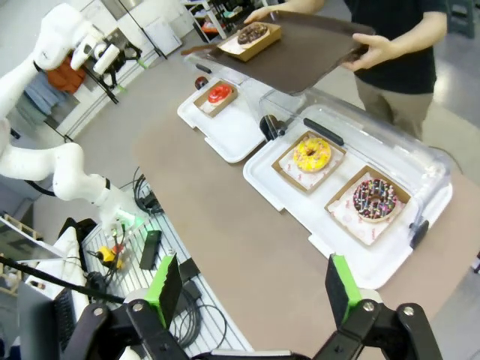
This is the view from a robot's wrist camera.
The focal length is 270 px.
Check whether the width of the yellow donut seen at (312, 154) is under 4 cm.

No.

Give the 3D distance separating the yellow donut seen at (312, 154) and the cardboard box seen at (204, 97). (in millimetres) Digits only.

535

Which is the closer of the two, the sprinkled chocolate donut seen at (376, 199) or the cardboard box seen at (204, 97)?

sprinkled chocolate donut

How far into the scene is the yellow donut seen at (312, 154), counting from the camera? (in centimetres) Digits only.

64.9

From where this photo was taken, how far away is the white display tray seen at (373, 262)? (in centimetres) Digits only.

47.2

